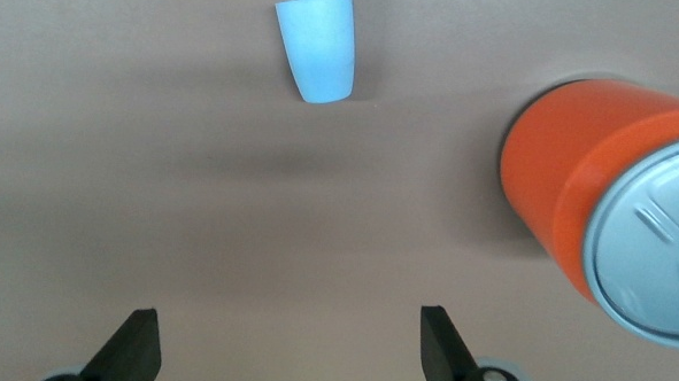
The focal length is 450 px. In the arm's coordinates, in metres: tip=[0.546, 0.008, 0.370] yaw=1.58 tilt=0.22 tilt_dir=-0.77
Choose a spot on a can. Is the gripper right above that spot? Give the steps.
Can: pixel (594, 208)
Going straight down, the gripper lands at: (356, 118)
Gap right in the picture ≈ 0.182 m
Gap up in the picture ≈ -0.024 m
Picture right, in the arm's axes = (cos(yaw), sin(yaw)) = (cos(1.58), sin(1.58)) = (-0.009, 1.000)
Picture up, in the arm's axes = (-sin(yaw), cos(yaw)) = (-1.000, -0.009)
Move = gap right × picture right + gap up × picture up = 0.182 × (-0.009, 1.000) + (-0.024) × (-1.000, -0.009) = (0.022, 0.182) m
New position = tip + move = (0.546, 0.008) + (0.022, 0.182) = (0.568, 0.190) m
Length of the move = √(0.022² + 0.182²) = 0.183 m
Lined up (within 0.02 m)? 0.183 ≥ 0.02, so no
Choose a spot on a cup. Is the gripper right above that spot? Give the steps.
Cup: pixel (317, 46)
Going straight down, the gripper lands at: (356, 118)
Gap right in the picture ≈ -0.033 m
Gap up in the picture ≈ 0.084 m
Picture right, in the arm's axes = (cos(yaw), sin(yaw)) = (cos(1.58), sin(1.58)) = (-0.009, 1.000)
Picture up, in the arm's axes = (-sin(yaw), cos(yaw)) = (-1.000, -0.009)
Move = gap right × picture right + gap up × picture up = -0.033 × (-0.009, 1.000) + 0.084 × (-1.000, -0.009) = (-0.084, -0.034) m
New position = tip + move = (0.546, 0.008) + (-0.084, -0.034) = (0.462, -0.026) m
Length of the move = √((-0.084)² + (-0.034)²) = 0.091 m
Lined up (within 0.02 m)? 0.091 ≥ 0.02, so no
